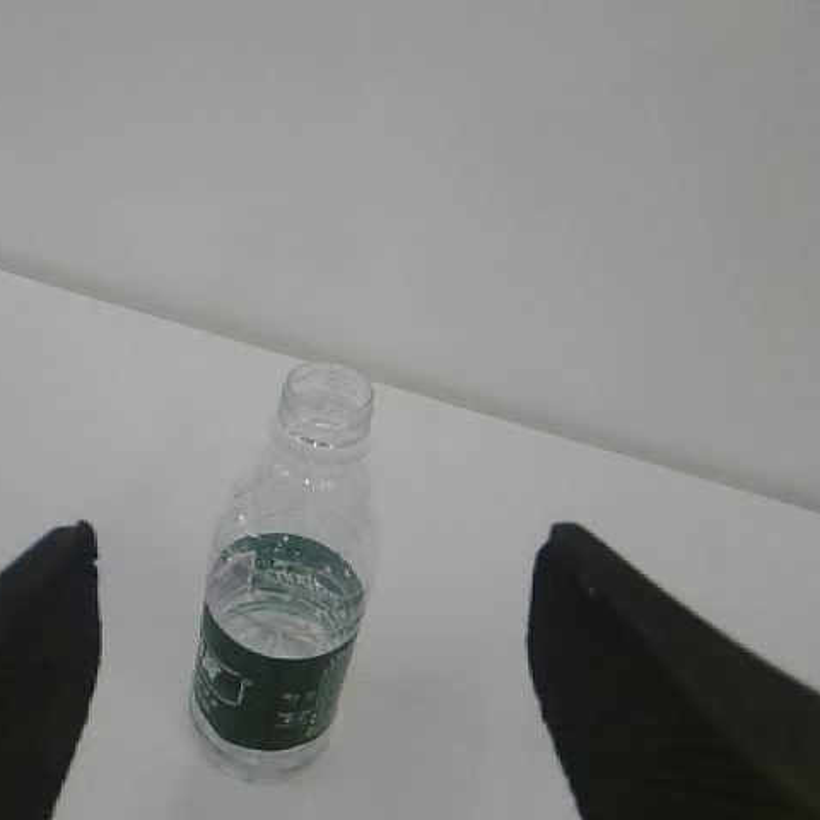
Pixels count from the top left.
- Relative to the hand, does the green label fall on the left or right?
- Left
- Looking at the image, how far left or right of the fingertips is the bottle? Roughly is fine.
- Left: 5 mm
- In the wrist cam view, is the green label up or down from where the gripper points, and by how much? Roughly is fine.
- Down: 155 mm
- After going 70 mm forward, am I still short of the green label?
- Yes
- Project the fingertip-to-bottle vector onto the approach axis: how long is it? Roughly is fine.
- 129 mm
